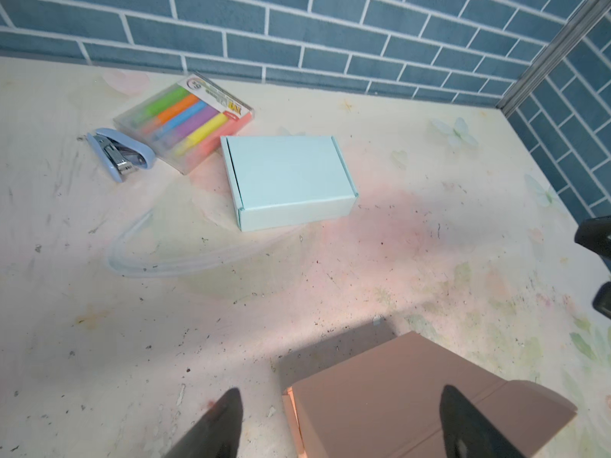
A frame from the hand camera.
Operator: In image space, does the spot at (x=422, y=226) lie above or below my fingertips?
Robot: In the picture, the spot at (x=422, y=226) is above the fingertips.
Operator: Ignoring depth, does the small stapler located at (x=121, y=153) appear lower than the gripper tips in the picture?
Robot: No.
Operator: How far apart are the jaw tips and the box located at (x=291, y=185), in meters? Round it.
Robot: Something like 0.26 m.
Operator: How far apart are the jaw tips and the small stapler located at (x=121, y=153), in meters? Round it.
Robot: Something like 0.35 m.
